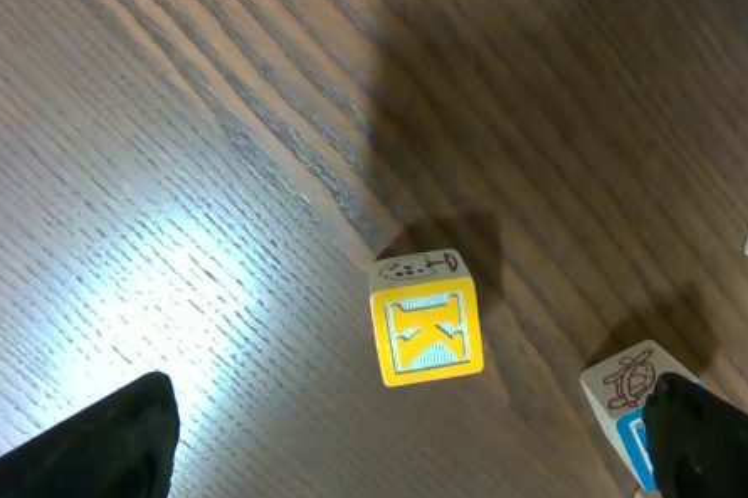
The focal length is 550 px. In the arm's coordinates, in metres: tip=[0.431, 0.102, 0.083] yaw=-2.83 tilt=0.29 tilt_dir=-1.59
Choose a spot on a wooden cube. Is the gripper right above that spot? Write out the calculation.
Wooden cube: at (424, 301)
Where the gripper would land: (383, 295)
Error right in the image ≈ 0.012 m
Error up in the image ≈ -0.002 m
Image right, in the arm's axes = (cos(yaw), sin(yaw)) = (cos(-2.83), sin(-2.83)) = (-0.952, -0.307)
Image up, in the arm's axes = (-sin(yaw), cos(yaw)) = (0.307, -0.952)
Move = error right × image right + error up × image up = 0.012 × (-0.952, -0.307) + (-0.002) × (0.307, -0.952) = (-0.012, -0.002) m
Target = tip + move = (0.431, 0.102) + (-0.012, -0.002) = (0.419, 0.100) m
Length of the move = √((-0.012)² + (-0.002)²) = 0.012 m
Lined up (within 0.02 m)? 0.012 < 0.02, so yes
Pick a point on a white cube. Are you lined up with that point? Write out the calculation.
White cube: at (617, 381)
Where the gripper would land: (383, 295)
Error right in the image ≈ 0.080 m
Error up in the image ≈ -0.037 m
Image right, in the arm's axes = (cos(yaw), sin(yaw)) = (cos(-2.83), sin(-2.83)) = (-0.952, -0.307)
Image up, in the arm's axes = (-sin(yaw), cos(yaw)) = (0.307, -0.952)
Move = error right × image right + error up × image up = 0.080 × (-0.952, -0.307) + (-0.037) × (0.307, -0.952) = (-0.088, 0.011) m
Target = tip + move = (0.431, 0.102) + (-0.088, 0.011) = (0.343, 0.113) m
Length of the move = √((-0.088)² + 0.011²) = 0.089 m
Lined up (within 0.02 m)? 0.089 ≥ 0.02, so no
